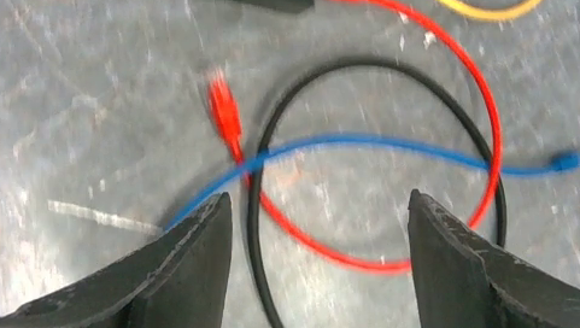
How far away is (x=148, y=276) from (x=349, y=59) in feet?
0.850

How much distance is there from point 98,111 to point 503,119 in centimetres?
27.9

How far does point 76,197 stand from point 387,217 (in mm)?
193

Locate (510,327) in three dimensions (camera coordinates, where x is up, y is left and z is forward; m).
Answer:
(-0.021, -0.029, 0.066)

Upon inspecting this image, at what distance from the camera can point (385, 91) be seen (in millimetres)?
344

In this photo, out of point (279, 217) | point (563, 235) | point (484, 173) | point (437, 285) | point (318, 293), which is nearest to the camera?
point (437, 285)

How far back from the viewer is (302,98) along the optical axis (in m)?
0.324

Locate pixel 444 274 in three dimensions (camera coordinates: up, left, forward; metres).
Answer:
(-0.021, -0.030, 0.101)

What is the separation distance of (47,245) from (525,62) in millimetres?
343

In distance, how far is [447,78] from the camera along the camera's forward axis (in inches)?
14.16

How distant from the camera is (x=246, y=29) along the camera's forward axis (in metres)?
0.307

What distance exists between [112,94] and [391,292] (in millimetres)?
221

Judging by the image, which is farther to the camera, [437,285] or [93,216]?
[93,216]

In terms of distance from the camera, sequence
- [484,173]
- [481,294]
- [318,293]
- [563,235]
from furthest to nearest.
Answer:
1. [563,235]
2. [484,173]
3. [318,293]
4. [481,294]

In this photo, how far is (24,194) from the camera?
0.277 metres

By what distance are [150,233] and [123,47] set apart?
10.3 centimetres

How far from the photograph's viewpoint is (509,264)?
0.092m

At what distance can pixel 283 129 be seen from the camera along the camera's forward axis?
322mm

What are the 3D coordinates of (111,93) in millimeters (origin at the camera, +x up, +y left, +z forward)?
(38, 95, 286)

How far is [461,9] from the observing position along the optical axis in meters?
0.345

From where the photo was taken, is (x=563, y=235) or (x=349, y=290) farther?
(x=563, y=235)

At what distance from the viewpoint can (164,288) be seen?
0.283 feet

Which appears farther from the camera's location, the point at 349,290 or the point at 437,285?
the point at 349,290
